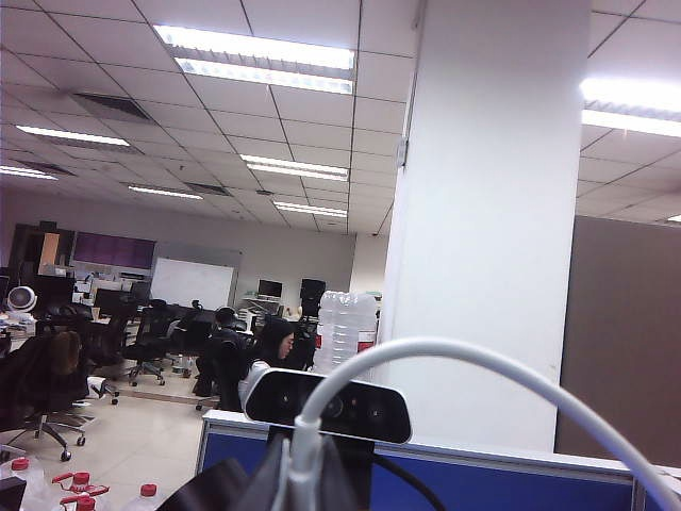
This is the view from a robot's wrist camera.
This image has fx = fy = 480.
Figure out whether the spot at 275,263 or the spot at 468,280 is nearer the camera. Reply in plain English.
In this photo, of the spot at 468,280 and the spot at 275,263, the one closer to the camera is the spot at 468,280.
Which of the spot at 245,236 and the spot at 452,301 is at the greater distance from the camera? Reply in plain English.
Between the spot at 452,301 and the spot at 245,236, the one that lies farther from the camera is the spot at 245,236.
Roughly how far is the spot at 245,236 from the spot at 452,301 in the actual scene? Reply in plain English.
The vector from the spot at 245,236 to the spot at 452,301 has a length of 343 centimeters.
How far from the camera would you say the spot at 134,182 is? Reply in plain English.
The spot at 134,182 sits 497 centimeters from the camera.
